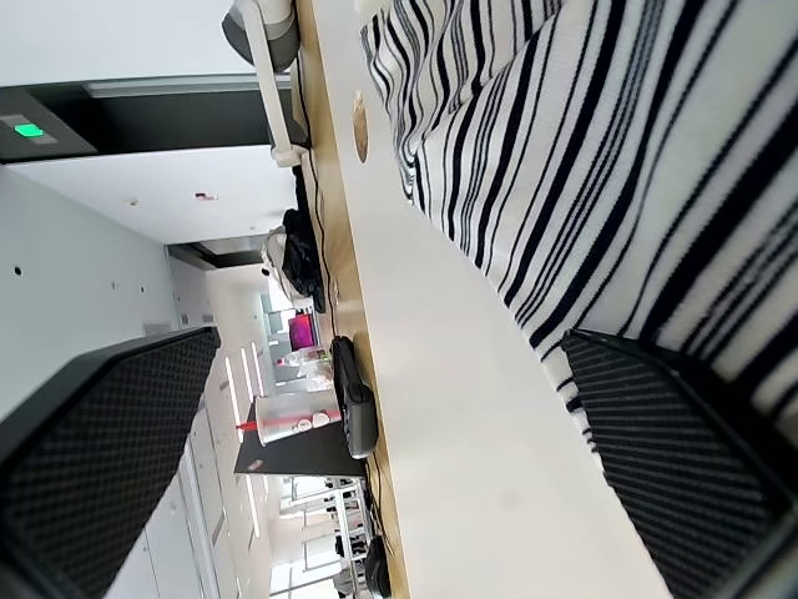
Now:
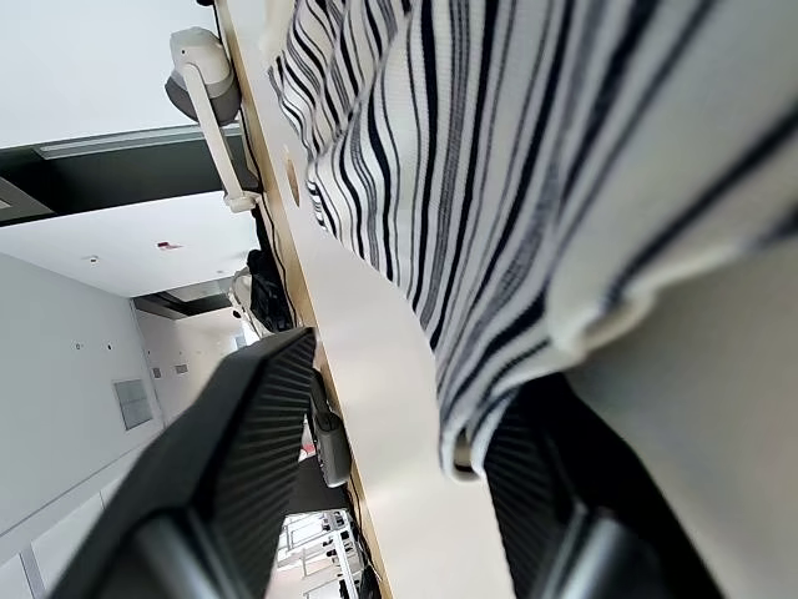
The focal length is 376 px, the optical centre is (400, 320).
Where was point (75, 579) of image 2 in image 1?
on the gripper
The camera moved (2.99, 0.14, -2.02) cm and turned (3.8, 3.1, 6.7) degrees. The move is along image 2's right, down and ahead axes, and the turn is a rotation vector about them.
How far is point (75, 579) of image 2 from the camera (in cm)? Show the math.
In image 1: it moves with the camera, so can't triangulate
Depth ≈ 4.8 cm
